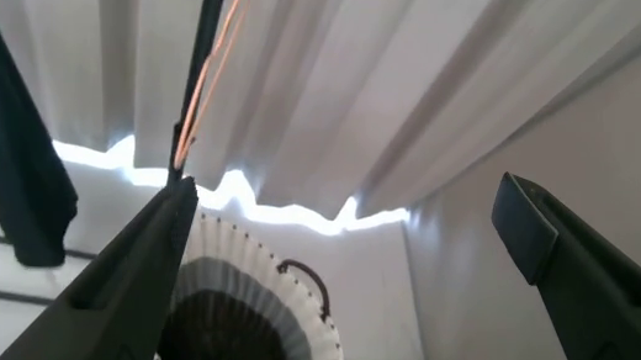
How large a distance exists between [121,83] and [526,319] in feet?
4.245

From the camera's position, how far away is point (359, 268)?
4.813ft

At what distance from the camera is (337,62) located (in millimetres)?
1030

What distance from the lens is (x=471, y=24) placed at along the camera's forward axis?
95.3 cm

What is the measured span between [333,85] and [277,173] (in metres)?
0.393

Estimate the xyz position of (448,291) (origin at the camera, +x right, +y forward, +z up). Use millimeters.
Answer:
(439, 1358, -383)

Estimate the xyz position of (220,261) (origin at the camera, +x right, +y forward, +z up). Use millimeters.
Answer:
(-240, 947, -196)

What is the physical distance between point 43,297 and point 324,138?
0.881 metres

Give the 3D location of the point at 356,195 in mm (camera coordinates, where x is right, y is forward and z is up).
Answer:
(138, 1513, -59)

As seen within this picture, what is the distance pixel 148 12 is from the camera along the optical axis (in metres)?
0.931

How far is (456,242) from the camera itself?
1.393 meters

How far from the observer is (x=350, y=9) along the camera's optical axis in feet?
3.033

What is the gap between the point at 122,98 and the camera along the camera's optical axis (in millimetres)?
1147

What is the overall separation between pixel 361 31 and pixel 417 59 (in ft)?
0.560

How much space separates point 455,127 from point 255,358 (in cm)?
90.4

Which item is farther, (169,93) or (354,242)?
(354,242)

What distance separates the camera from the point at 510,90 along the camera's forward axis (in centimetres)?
112.3

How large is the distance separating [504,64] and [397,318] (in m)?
0.900

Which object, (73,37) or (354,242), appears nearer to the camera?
(73,37)

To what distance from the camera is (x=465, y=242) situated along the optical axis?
1.359m

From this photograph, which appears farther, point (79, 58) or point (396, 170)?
point (396, 170)
